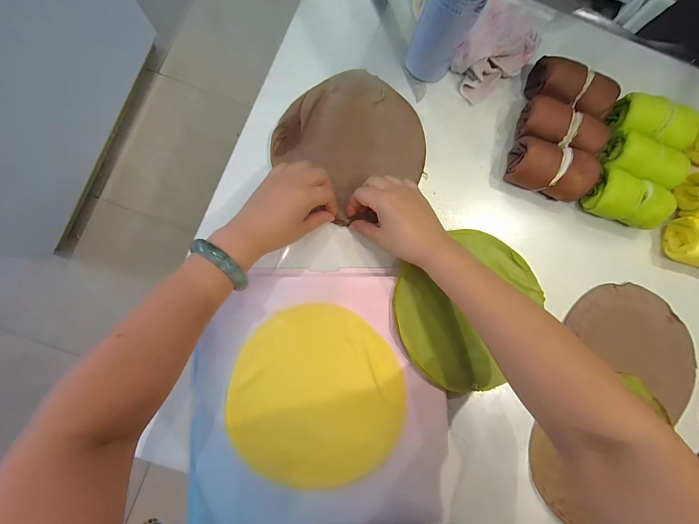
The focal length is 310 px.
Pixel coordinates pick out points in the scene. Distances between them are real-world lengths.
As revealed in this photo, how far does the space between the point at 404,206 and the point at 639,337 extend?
40.4 cm

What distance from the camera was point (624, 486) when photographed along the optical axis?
0.723ft

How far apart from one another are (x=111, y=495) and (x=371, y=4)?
63.0cm

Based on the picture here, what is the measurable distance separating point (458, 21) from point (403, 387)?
43.7cm

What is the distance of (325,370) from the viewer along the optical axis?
379mm

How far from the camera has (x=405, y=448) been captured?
0.385 metres

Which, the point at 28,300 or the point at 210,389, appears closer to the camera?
the point at 210,389

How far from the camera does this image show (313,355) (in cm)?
37.8

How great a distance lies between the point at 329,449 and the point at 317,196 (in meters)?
0.303

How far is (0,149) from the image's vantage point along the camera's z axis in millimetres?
1010

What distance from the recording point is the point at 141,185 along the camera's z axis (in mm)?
1401

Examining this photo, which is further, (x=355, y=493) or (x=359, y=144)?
(x=359, y=144)

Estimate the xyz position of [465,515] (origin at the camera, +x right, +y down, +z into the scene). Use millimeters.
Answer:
(147, 323, 400)

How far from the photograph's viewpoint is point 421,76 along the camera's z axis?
0.449 meters

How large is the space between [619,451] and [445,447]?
20.1 centimetres

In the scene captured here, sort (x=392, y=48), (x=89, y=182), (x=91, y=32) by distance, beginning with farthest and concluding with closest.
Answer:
(x=89, y=182)
(x=91, y=32)
(x=392, y=48)

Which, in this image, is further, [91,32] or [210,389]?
[91,32]

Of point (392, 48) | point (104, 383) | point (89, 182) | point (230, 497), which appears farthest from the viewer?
point (89, 182)

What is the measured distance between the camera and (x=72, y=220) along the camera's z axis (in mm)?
1288

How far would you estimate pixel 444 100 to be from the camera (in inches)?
18.27

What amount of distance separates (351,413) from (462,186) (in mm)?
342

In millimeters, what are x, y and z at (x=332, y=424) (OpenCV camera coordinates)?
(-20, 198, 382)

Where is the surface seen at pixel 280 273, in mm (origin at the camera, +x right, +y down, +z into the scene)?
(-90, 15, 412)
